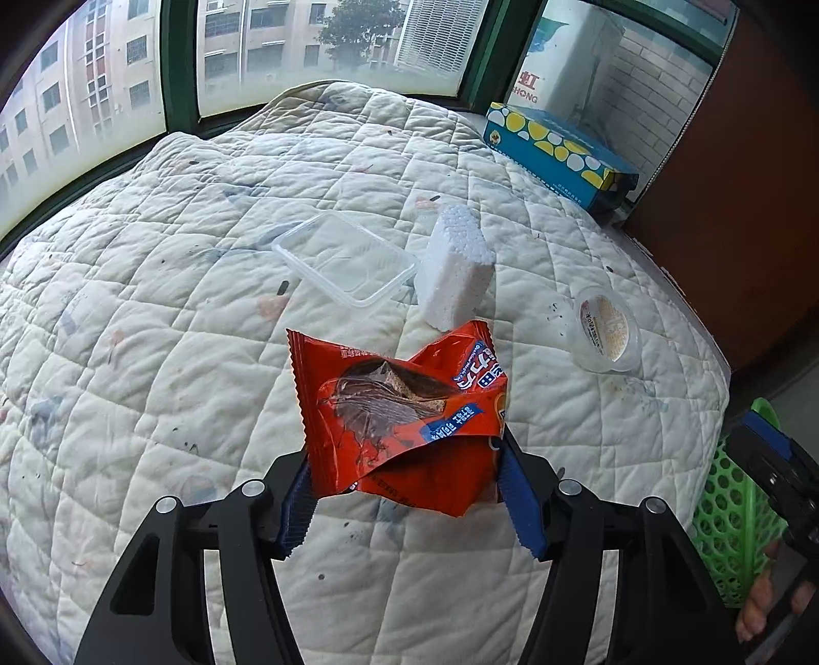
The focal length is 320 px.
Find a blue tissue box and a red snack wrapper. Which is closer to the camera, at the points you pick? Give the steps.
Blue tissue box: pixel (573, 164), depth ≈ 33.0 cm
Red snack wrapper: pixel (399, 430), depth ≈ 9.6 cm
Comparison: 9.6 < 33.0
Answer: red snack wrapper
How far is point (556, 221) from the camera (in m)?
0.325
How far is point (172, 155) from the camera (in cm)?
25.6
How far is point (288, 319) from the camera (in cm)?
19.1
